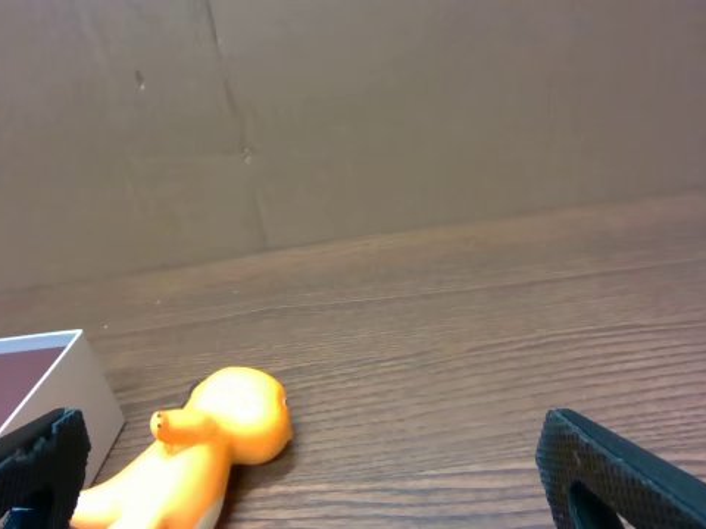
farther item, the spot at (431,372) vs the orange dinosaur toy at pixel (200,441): the spot at (431,372)
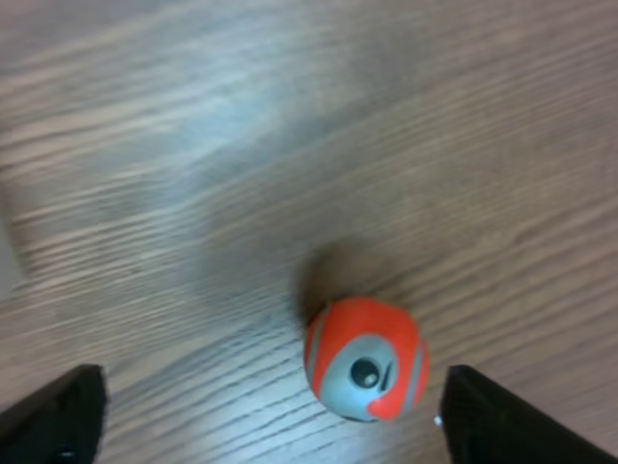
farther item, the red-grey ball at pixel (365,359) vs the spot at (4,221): the spot at (4,221)
